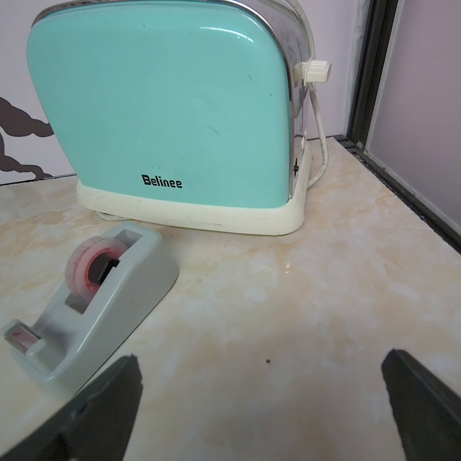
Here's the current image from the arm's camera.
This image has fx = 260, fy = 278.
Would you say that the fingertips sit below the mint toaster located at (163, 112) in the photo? Yes
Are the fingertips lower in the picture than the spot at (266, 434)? No
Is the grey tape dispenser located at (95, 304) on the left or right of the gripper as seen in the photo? Left
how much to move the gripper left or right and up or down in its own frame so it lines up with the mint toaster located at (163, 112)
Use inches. 4 in to the left, 3 in up
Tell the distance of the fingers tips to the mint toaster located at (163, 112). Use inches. 8 in
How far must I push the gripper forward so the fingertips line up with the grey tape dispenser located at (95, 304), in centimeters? 8 cm
